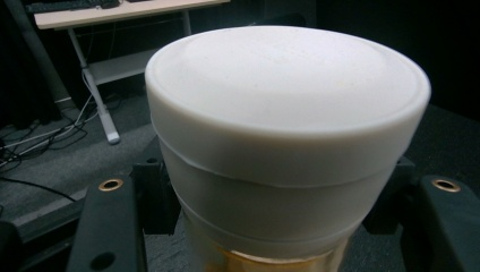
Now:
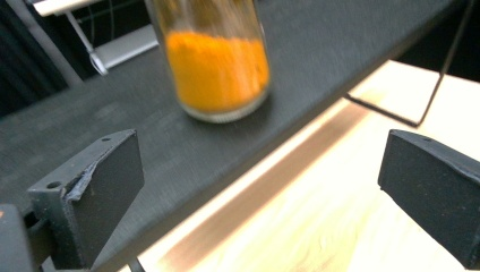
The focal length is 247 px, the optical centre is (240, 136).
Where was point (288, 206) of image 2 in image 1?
out of view
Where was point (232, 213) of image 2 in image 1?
out of view
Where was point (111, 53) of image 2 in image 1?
[105, 71]
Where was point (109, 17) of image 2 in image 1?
[110, 37]
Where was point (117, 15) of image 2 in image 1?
[118, 36]
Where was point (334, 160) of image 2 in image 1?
out of view
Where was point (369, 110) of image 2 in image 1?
hidden
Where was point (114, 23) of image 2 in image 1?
[114, 43]
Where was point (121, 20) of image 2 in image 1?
[122, 42]
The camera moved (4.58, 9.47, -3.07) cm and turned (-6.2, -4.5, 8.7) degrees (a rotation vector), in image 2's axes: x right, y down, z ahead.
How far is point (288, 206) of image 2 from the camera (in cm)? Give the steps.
In image 1: out of view, so can't triangulate
Estimated depth: about 30.8 cm
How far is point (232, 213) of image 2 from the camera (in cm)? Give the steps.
In image 1: out of view, so can't triangulate
Estimated depth: about 31.5 cm
